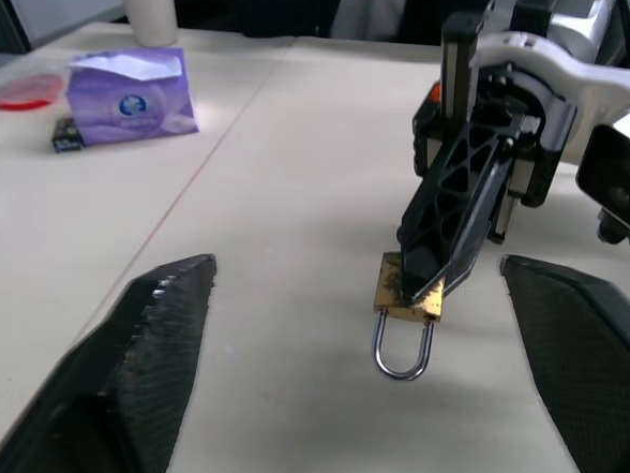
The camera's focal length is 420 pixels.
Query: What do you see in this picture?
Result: Another robot arm's black gripper is at a small brass padlock on a pale table, with a purple packet and a few other items further back and my own gripper's dark fingers at the edges.
Query: From where the camera sits, does the spot at 530,297 lie nearer than the brass padlock at 388,295?
Result: Yes
Query: What is the depth value of the spot at 582,411?
Result: 0.070 metres
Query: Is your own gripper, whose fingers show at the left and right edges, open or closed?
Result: It's open.
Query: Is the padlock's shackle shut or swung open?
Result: It looks shut.
